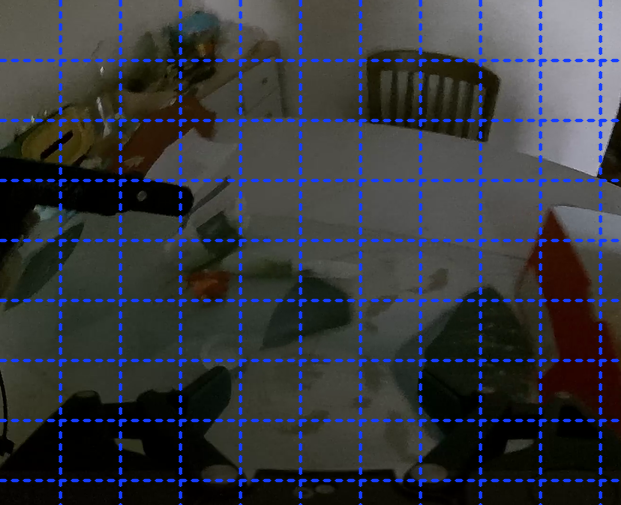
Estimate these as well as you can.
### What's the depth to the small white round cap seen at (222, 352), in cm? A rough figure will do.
29

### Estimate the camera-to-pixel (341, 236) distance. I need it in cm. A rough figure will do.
40

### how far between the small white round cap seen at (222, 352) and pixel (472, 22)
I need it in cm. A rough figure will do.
120

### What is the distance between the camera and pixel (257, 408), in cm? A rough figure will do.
26

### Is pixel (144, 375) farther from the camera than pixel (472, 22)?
Nope.

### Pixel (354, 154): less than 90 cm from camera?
Yep.

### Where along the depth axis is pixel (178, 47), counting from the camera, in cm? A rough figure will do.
102

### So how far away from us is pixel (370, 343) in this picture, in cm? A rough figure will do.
30

